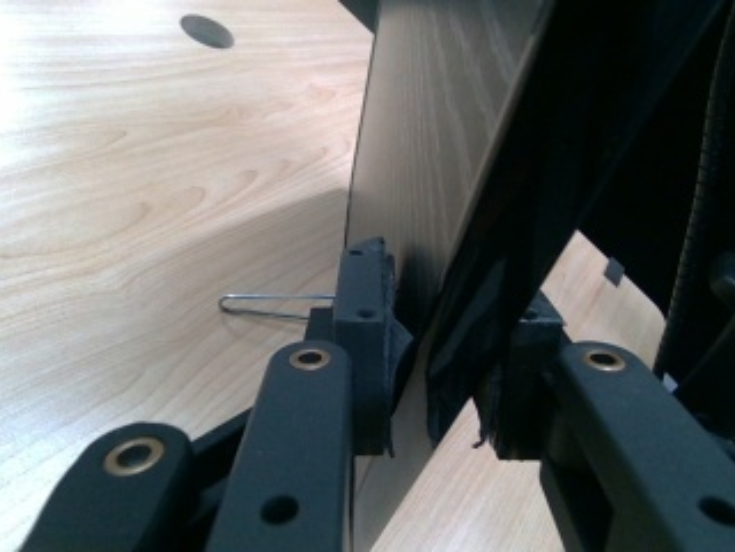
Taking depth into account, what's the distance between the point at (430, 362) and the point at (320, 24)?
The actual distance between the point at (430, 362) and the point at (320, 24) is close to 59.3 cm.
Say the depth of the point at (430, 362).
Measured from the camera, the point at (430, 362) is 8.3 cm away.
Can you measure the point at (472, 150) to the point at (345, 208)?
The Euclidean distance from the point at (472, 150) to the point at (345, 208) measures 34.1 cm.
